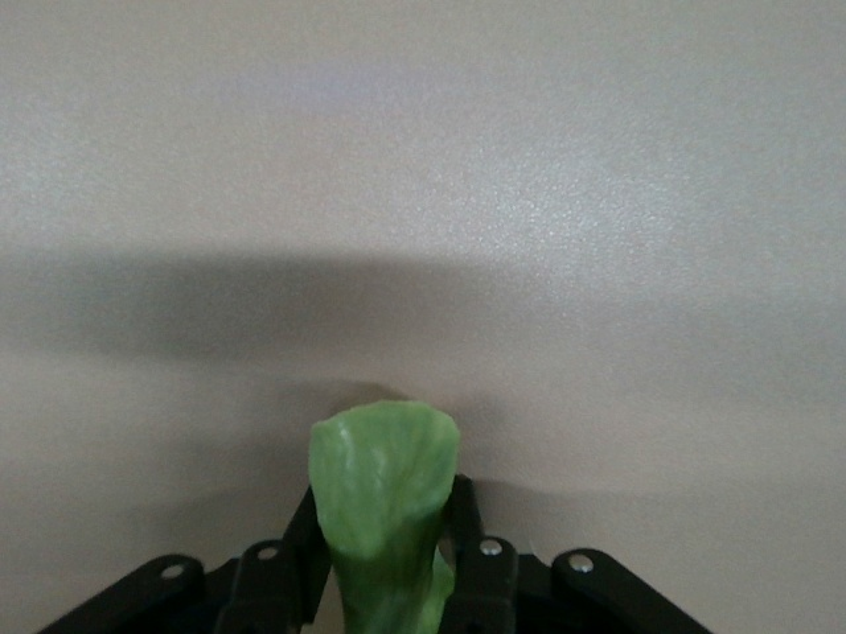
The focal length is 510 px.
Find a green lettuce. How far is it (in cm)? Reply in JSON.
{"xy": [384, 458], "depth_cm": 12.9}
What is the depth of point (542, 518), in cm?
15.3
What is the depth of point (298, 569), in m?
0.117
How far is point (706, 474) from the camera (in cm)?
15.2
